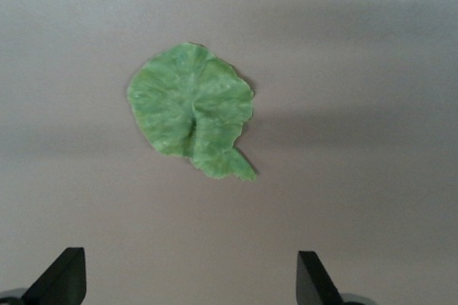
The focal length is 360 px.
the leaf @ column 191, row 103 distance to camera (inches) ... 13.6
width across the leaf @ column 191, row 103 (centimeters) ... 11.5
